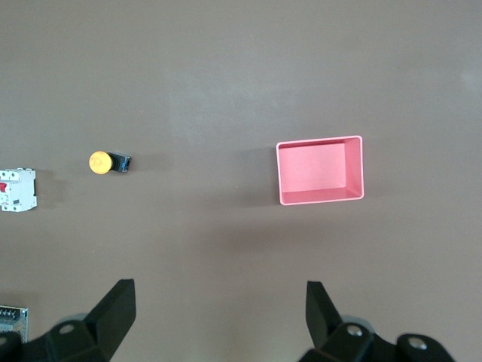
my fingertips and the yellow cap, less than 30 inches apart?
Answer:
yes
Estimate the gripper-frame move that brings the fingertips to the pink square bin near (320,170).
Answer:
right: 6.4 inches / up: 1.4 inches / forward: 15.8 inches
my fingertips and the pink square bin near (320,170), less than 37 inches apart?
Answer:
yes
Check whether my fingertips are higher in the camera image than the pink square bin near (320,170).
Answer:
no
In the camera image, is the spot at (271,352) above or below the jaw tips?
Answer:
below
